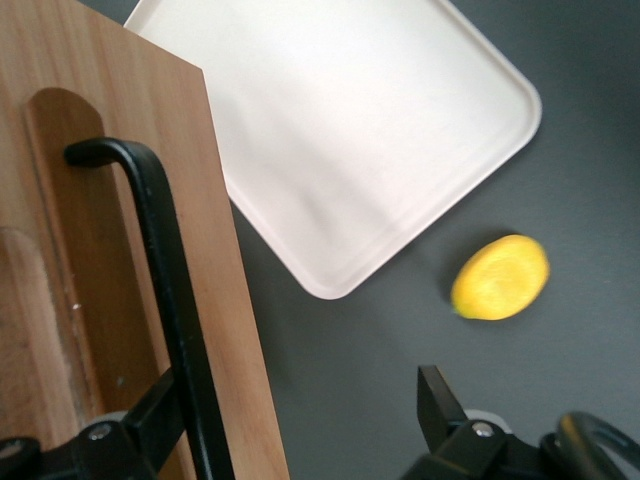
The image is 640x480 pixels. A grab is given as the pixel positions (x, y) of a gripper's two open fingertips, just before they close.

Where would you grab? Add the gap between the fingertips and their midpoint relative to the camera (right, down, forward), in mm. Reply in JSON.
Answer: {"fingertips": [[461, 248], [532, 307]], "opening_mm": 78, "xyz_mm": [152, 33, 339]}

